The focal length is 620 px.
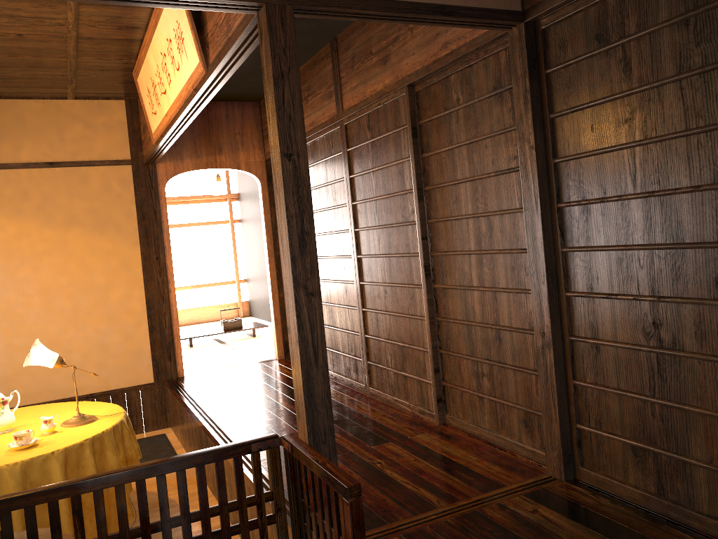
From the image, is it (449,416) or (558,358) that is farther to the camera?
(449,416)

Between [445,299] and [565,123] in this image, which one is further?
[445,299]

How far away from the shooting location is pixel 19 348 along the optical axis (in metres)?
5.26

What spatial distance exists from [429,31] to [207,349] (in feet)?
16.7

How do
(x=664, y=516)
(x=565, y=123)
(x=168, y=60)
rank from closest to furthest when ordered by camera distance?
1. (x=664, y=516)
2. (x=565, y=123)
3. (x=168, y=60)

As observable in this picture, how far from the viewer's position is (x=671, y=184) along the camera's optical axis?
219cm

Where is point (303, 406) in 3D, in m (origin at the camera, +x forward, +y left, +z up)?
(2.24, 0.20, -0.56)

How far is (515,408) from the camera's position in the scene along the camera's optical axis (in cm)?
310

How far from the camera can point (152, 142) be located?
5.10 metres

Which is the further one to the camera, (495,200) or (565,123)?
(495,200)

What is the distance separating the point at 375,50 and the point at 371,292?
1.61 metres

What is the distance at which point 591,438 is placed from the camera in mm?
2654

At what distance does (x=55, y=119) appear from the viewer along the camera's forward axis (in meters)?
5.41

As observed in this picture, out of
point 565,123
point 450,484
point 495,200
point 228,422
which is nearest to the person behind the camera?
point 565,123

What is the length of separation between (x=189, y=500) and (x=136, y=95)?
11.5 ft

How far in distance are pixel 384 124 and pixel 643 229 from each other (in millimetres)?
2000

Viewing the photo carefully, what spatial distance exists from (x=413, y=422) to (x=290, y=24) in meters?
2.48

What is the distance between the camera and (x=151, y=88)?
14.4 ft

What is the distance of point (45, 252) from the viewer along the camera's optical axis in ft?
17.6

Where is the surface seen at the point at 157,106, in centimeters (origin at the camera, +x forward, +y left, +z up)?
(438, 142, 102)

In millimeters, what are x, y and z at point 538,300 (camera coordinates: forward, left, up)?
(2766, -797, -216)

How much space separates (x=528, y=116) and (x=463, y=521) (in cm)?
170

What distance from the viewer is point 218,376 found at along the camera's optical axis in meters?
5.70
